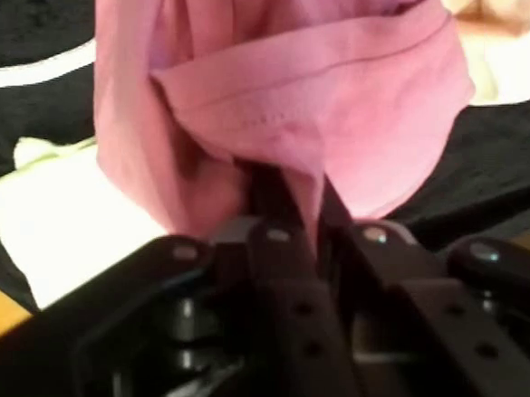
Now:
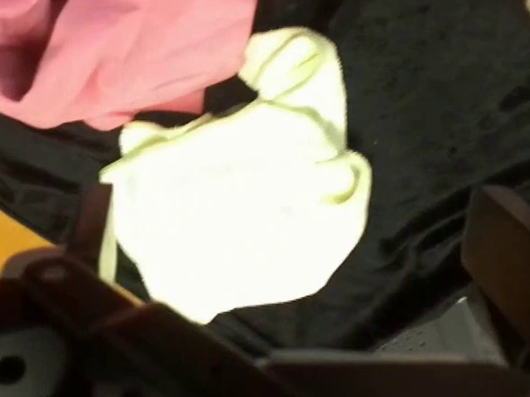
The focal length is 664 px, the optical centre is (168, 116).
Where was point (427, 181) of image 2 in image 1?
hidden
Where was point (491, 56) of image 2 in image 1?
hidden
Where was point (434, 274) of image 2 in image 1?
hidden
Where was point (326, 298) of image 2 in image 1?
hidden
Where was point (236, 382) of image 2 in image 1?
on the gripper
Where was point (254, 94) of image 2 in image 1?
hidden
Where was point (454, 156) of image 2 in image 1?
hidden
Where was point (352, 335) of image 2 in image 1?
hidden
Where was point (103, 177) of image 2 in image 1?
out of view
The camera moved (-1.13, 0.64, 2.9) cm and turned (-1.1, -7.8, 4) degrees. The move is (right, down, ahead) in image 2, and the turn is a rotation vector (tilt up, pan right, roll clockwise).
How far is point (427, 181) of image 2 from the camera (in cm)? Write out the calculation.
Match in image 1: hidden, so can't triangulate
Depth ≈ 49.1 cm
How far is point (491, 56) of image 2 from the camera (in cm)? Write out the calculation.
Match in image 1: hidden, so can't triangulate
Depth ≈ 43.0 cm
